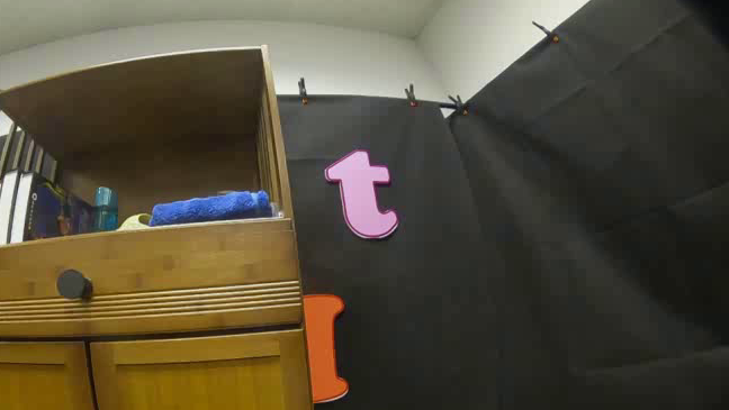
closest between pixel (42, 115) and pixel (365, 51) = pixel (42, 115)
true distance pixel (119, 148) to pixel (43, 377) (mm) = 700
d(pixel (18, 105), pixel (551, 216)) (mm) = 1347
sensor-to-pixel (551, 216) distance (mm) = 932
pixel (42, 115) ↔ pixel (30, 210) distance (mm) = 323
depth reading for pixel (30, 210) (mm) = 422
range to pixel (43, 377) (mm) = 277
